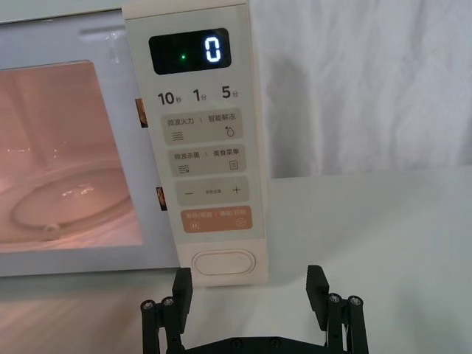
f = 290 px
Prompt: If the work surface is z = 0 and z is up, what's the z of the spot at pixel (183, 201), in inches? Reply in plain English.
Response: It's 4.3 inches up.

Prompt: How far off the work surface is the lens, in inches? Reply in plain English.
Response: The camera is at 8.8 inches.

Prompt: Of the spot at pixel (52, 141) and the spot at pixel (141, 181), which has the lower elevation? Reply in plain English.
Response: It's the spot at pixel (52, 141).

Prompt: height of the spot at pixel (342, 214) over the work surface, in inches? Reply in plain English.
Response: It's 0.0 inches up.

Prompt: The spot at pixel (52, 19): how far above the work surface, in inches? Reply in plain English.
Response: It's 9.8 inches up.

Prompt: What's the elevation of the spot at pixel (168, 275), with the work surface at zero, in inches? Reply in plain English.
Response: Its height is 0.0 inches.

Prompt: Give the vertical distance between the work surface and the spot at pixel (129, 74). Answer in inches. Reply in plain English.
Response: It's 8.3 inches up.

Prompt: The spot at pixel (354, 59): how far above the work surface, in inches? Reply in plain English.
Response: It's 7.0 inches up.

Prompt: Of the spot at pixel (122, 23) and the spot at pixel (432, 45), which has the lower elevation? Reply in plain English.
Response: The spot at pixel (432, 45) is lower.

